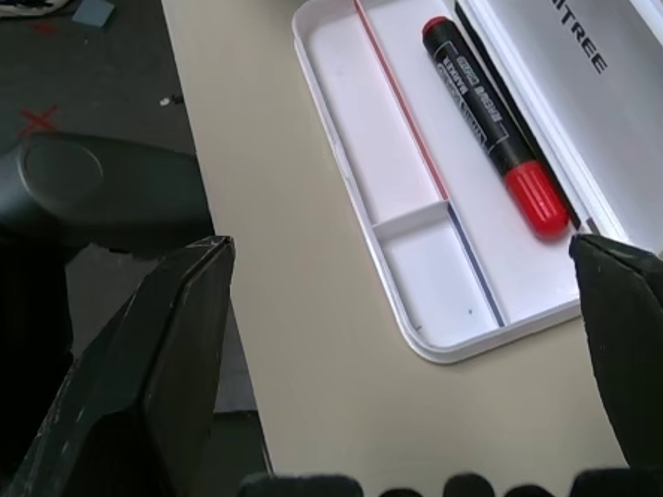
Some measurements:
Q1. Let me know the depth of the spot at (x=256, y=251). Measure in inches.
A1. 10.7 inches.

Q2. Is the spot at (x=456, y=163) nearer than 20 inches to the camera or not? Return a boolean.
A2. True

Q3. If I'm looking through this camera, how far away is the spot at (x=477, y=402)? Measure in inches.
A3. 9.1 inches.

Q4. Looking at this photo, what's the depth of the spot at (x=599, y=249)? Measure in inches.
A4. 4.3 inches.

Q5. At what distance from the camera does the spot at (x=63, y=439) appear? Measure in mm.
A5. 74 millimeters.

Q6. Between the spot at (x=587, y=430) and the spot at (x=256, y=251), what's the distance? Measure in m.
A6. 0.156 meters.

